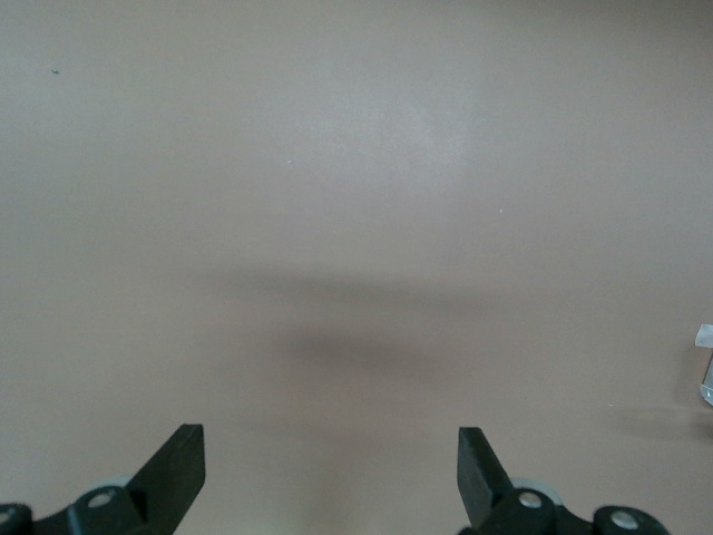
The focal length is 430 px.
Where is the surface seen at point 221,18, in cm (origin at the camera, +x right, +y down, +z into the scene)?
(-16.1, -29.5, 49.8)

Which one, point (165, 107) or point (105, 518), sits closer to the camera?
point (105, 518)

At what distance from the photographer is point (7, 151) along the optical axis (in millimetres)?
541

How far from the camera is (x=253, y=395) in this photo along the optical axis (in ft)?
1.964

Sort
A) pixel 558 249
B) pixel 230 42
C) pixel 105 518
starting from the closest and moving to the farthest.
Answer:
pixel 105 518 → pixel 230 42 → pixel 558 249

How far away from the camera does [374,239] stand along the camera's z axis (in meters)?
0.545

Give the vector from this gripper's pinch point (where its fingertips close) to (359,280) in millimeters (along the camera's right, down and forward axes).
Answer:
(9, -52, 393)

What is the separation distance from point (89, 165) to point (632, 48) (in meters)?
0.665

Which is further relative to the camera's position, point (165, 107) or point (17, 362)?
point (17, 362)

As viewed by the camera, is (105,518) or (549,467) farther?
(549,467)

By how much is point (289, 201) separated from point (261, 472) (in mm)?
392

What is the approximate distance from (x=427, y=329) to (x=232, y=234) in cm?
28.0

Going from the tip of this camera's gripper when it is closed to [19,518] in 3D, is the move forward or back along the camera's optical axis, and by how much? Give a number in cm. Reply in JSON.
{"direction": "back", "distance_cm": 6.8}

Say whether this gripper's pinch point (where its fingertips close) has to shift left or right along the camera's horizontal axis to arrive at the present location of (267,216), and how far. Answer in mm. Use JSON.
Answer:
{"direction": "left", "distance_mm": 106}

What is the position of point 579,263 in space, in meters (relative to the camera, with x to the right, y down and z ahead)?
(0.277, -0.011, 0.541)

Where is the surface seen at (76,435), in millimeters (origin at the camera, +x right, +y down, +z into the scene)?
(-415, 238, 625)

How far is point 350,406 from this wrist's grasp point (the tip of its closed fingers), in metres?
0.448

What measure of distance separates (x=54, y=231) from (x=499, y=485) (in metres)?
0.636

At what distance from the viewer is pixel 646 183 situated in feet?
1.697

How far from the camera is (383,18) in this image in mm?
492

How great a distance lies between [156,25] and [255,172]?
0.202m

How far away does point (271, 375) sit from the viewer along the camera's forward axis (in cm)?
59.1

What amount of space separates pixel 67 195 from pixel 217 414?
0.351 metres

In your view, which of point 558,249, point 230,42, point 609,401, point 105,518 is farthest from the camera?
point 609,401

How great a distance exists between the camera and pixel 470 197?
53.0 centimetres

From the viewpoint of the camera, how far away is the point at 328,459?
2.015 feet

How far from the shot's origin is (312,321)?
1.875 ft
